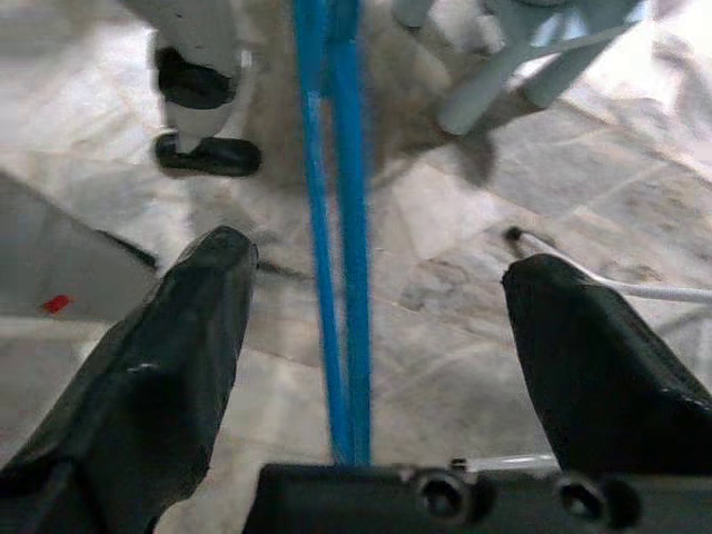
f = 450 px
From the viewpoint of this photo, the spot at pixel column 570, row 493 is 52 mm away.
The estimated distance from the spot at pixel column 570, row 493 to the spot at pixel column 504, row 99 is 1047 mm.
Of the spot at pixel column 136, row 318 and the spot at pixel column 51, row 75, the one sitting further away is the spot at pixel column 51, row 75.
